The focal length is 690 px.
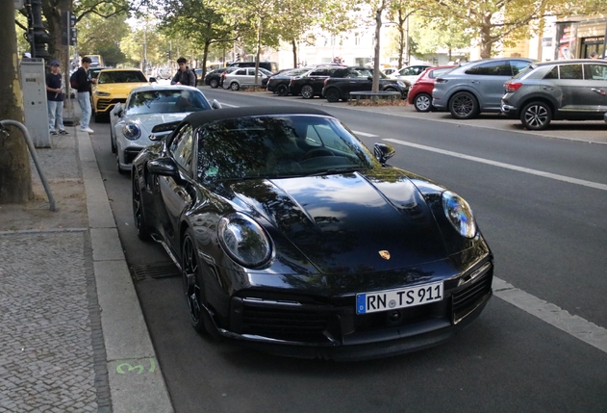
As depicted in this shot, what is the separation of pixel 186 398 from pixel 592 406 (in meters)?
2.05

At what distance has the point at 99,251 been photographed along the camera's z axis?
20.7ft

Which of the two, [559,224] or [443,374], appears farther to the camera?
[559,224]

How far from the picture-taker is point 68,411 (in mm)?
3400

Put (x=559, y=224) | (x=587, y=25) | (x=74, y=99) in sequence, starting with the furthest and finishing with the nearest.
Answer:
(x=587, y=25), (x=74, y=99), (x=559, y=224)

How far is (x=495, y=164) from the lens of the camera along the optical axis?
37.8 ft

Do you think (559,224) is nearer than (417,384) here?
No

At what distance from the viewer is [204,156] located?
17.0ft

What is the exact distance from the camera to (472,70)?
20.6 m

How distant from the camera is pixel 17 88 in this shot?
26.5ft

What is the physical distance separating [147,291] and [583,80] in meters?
14.5

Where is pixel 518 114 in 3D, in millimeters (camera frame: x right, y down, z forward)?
(5389, -2320, 17448)

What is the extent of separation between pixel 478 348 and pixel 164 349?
191 cm

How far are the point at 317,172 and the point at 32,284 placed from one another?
2357 mm

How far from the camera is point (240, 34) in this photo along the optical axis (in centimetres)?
5431

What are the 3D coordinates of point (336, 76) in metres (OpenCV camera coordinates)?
(1.49, -5.90, 31.57)

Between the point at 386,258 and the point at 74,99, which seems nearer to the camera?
the point at 386,258

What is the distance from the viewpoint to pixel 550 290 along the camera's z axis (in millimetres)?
5187

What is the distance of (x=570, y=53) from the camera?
41.4 meters

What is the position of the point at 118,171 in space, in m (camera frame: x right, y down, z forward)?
(-3.04, -0.57, 11.45)

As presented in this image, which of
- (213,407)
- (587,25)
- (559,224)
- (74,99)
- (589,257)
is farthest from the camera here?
(587,25)

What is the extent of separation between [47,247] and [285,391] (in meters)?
3.56

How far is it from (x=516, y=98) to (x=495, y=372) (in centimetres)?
1455
